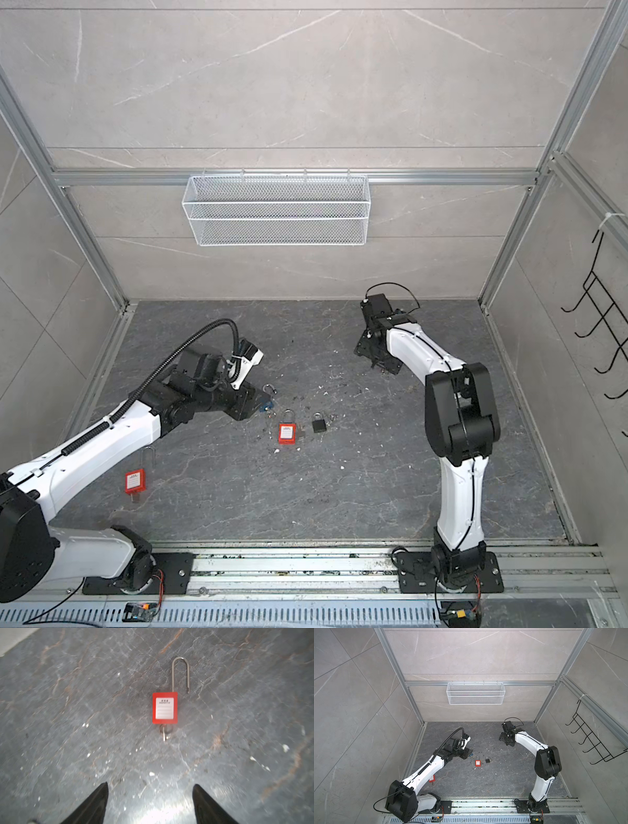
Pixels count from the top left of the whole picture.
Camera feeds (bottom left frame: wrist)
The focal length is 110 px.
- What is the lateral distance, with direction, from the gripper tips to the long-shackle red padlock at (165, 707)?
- 1.0 in right
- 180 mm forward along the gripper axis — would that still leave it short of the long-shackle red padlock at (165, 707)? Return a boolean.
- false
